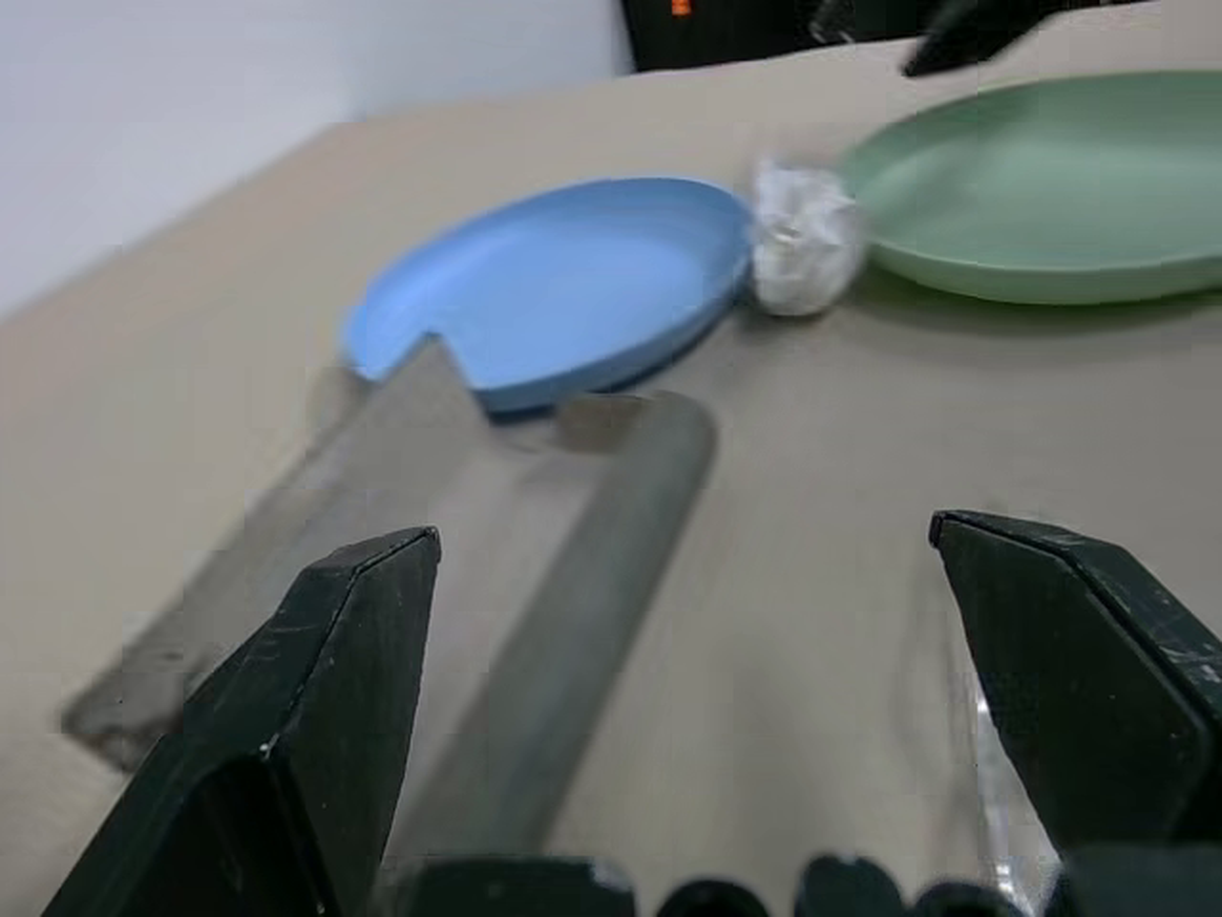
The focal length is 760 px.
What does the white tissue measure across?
Approx. 4.4cm
